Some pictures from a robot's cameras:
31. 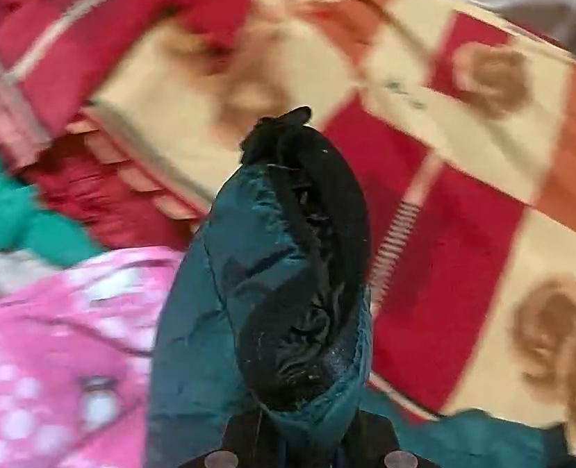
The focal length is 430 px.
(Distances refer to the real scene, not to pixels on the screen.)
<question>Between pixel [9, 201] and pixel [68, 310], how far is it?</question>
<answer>Approximately 10.2 cm.</answer>
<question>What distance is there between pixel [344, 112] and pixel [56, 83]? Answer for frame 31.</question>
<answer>Just about 30.1 cm.</answer>
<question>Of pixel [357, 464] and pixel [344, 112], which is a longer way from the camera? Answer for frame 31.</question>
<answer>Pixel [344, 112] sits farther back.</answer>
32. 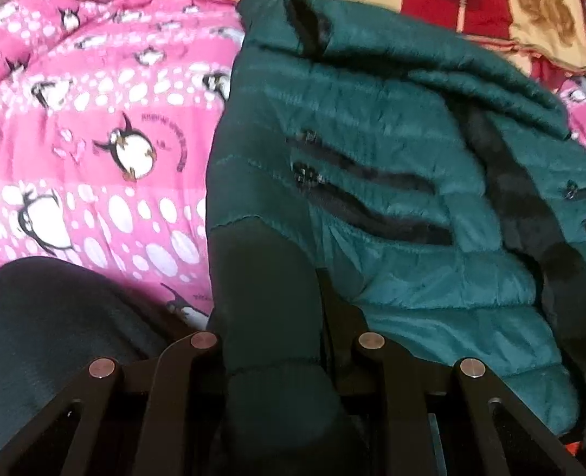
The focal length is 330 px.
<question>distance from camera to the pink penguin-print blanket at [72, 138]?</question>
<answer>Close to 21.5 cm.</answer>
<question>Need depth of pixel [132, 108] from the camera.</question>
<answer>I'd say 23.2 cm.</answer>
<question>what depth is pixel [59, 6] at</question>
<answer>Maybe 31.0 cm.</answer>
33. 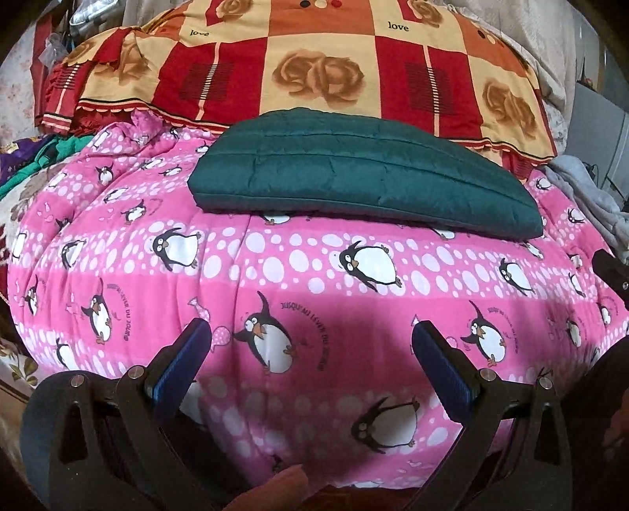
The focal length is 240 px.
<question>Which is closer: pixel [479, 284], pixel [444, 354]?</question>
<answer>The closer one is pixel [444, 354].</answer>
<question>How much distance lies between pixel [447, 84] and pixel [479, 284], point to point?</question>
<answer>Somewhere around 53.2 cm.</answer>
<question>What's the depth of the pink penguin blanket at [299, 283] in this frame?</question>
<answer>About 19.4 cm from the camera.</answer>
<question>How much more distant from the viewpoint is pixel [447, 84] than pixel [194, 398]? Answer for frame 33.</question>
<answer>28.2 cm more distance.</answer>
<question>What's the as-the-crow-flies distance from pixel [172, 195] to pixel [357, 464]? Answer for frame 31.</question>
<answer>Straight line: 29.5 cm.</answer>
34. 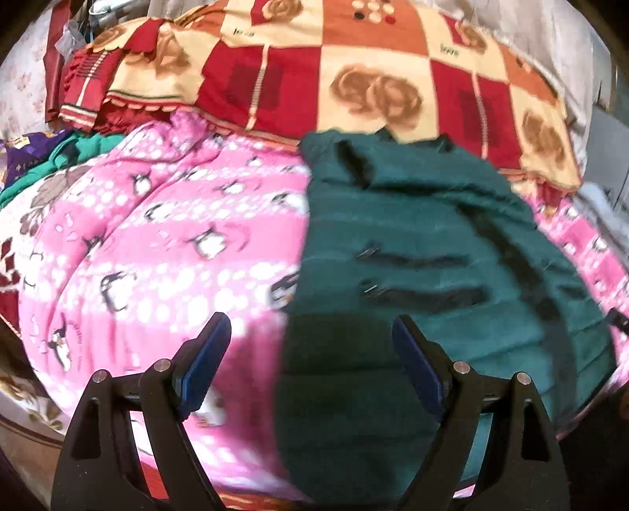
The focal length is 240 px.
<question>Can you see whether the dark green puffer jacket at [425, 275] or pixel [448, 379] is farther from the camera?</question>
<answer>Probably the dark green puffer jacket at [425, 275].</answer>
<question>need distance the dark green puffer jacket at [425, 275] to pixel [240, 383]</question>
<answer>I get 16.1 cm.</answer>
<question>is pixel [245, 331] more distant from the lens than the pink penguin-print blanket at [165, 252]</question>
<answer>Nope.</answer>
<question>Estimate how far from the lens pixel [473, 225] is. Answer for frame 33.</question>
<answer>Roughly 23.4 cm from the viewpoint.</answer>
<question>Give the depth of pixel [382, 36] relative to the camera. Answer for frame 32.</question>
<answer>Around 23.7 cm.</answer>
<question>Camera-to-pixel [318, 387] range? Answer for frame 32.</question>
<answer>The camera is 7.3 cm from pixel [318, 387].</answer>
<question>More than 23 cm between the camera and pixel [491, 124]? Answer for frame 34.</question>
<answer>Yep.</answer>
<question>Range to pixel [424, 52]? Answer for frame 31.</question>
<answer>Roughly 50.0 cm from the viewpoint.</answer>
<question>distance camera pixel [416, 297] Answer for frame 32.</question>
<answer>14.7 cm from the camera.</answer>
